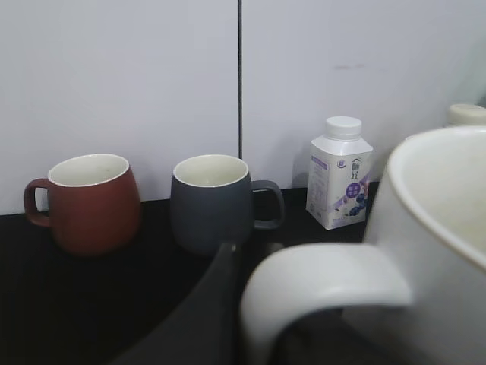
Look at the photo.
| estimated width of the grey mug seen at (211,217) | 10.8 cm |
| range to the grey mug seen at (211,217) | 36.6 cm |
